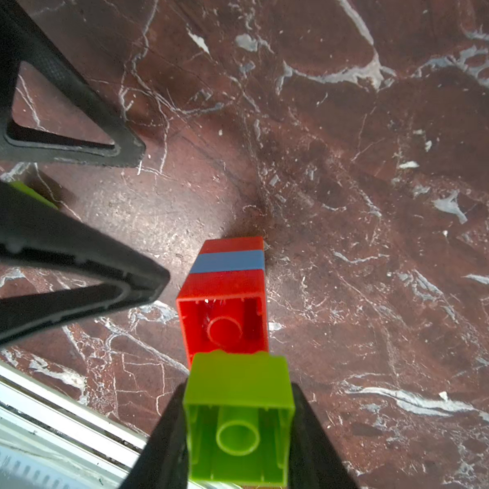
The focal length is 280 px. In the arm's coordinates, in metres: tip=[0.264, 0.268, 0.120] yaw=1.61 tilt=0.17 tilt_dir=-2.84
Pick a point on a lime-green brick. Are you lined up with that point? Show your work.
Lime-green brick: pixel (238, 401)
Spot straight below the gripper: (238, 397)
Offset right in the picture ~ 0.001 m
Offset up in the picture ~ 0.013 m
Picture right, in the arm's axes = (cos(yaw), sin(yaw)) = (cos(1.61), sin(1.61)) = (-0.039, 0.999)
Picture up, in the arm's axes = (-sin(yaw), cos(yaw)) = (-0.999, -0.039)
Move = offset right * picture right + offset up * picture up = 0.001 * (-0.039, 0.999) + 0.013 * (-0.999, -0.039) = (-0.013, 0.000) m
New position = tip + move = (0.264, 0.268) + (-0.013, 0.000) = (0.251, 0.268) m
Distance to move = sqrt((-0.013)**2 + 0.000**2) = 0.013 m
Lined up (within 0.02 m)? 0.013 < 0.02, so yes
